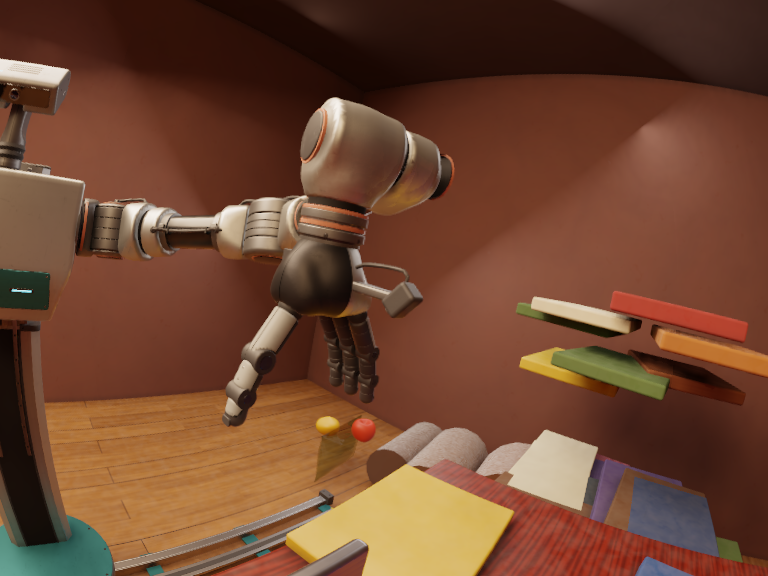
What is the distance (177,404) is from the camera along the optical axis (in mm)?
2189

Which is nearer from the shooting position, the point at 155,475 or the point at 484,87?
the point at 155,475

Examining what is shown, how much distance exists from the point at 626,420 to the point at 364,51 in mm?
2977

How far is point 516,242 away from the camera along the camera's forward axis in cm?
221.7

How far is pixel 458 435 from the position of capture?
75.89 inches

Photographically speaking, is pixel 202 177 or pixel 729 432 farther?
pixel 202 177

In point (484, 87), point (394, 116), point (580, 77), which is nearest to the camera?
point (580, 77)

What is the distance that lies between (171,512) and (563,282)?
235.1 centimetres

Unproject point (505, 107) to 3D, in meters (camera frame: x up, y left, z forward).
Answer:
(1.246, -0.839, 2.279)

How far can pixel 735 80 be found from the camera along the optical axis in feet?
4.00

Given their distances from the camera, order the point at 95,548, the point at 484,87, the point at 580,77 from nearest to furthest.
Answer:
the point at 95,548 < the point at 580,77 < the point at 484,87

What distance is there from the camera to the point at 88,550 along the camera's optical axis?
0.65 metres

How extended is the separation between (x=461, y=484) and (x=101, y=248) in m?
0.94

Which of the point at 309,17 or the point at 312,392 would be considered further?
the point at 312,392

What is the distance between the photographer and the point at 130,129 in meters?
1.72

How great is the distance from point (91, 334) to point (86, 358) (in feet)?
0.53

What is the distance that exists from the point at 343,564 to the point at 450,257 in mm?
2396

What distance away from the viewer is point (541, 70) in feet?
6.77

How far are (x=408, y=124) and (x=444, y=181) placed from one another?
2.70 metres

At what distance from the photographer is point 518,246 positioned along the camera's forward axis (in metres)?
2.21

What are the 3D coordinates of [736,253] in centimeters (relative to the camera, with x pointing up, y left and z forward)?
(18.6, -190.5, 137.3)

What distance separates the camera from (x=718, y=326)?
62.7cm

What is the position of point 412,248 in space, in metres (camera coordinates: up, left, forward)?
(0.287, -0.207, 2.697)
